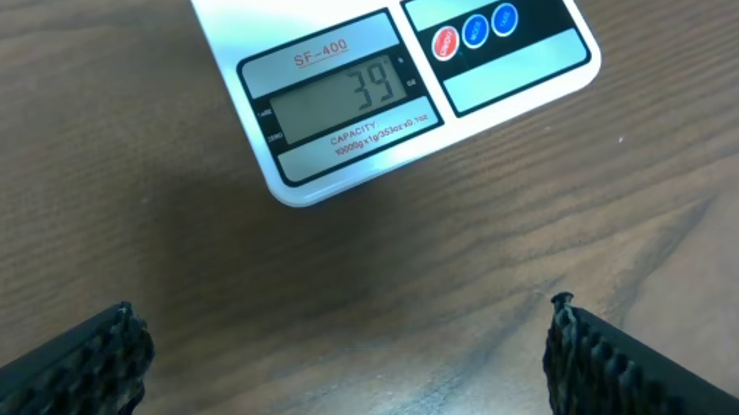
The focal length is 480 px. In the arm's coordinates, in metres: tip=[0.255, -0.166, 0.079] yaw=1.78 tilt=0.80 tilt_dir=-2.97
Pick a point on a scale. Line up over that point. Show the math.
Scale: pixel (491, 22)
Where the gripper would land: (334, 337)
Gap right in the image ≈ 0.064 m
Gap up in the image ≈ 0.127 m
Image right, in the arm's axes = (cos(yaw), sin(yaw)) = (cos(1.78), sin(1.78)) = (-0.208, 0.978)
Image up, in the arm's axes = (-sin(yaw), cos(yaw)) = (-0.978, -0.208)
Move = gap right * image right + gap up * image up = 0.064 * (-0.208, 0.978) + 0.127 * (-0.978, -0.208) = (-0.138, 0.036) m
New position = tip + move = (0.255, -0.166) + (-0.138, 0.036) = (0.117, -0.130) m
Length of the move = sqrt((-0.138)^2 + 0.036^2) = 0.143 m
Lined up before the move (within 0.02 m)? 0.143 >= 0.02, so no
